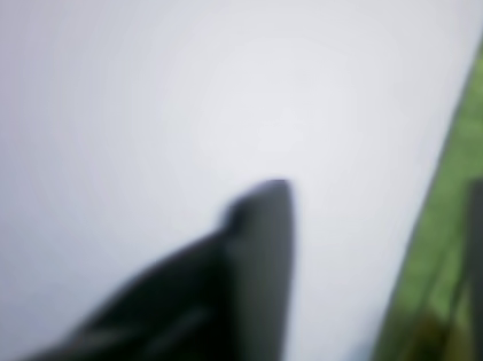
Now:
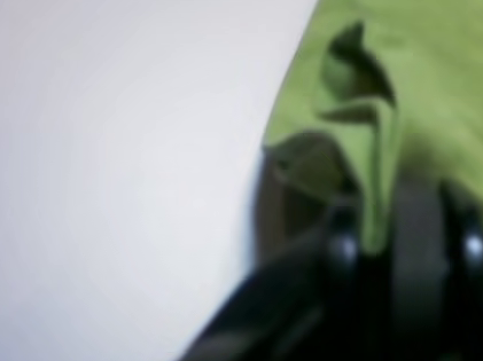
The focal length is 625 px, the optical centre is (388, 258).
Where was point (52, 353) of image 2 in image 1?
[209, 128]
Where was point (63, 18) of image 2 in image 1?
out of view
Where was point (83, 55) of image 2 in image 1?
out of view
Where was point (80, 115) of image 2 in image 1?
out of view
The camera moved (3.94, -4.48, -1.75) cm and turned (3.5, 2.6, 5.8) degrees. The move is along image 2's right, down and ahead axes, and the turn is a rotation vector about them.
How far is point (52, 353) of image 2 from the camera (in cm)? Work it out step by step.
Match in image 1: (209, 128)
Lens distortion: small
With the camera's turn undone = (209, 128) rotated by (-3.5, -2.6, -5.8) degrees = (169, 186)
Parallax in y = 186 - 353 = -167 px
Pixels from centre = 186 - 258 = -72 px
Depth = (focal length * move down - pixels from centre * move ahead) / parallax = (625 * (-4.48) - (-72) * (-1.75)) / (-167) = (-2800 - 126) / (-167) = -2926 / (-167) = 17.5 cm
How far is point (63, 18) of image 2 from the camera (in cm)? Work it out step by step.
Match in image 1: out of view, so can't triangulate
Depth by eye: about 20.9 cm
